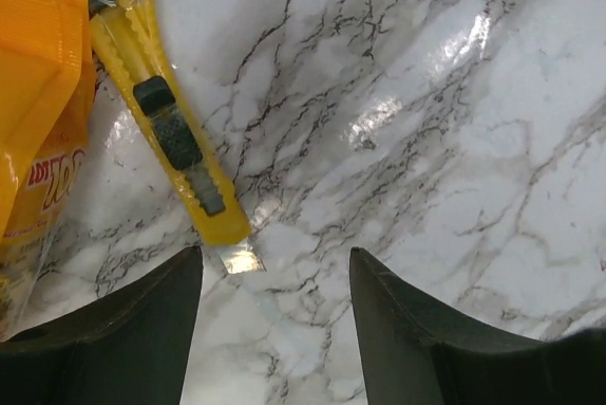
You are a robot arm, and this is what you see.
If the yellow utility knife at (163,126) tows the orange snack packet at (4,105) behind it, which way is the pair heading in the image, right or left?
right
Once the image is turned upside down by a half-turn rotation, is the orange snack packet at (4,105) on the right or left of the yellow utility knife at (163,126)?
right
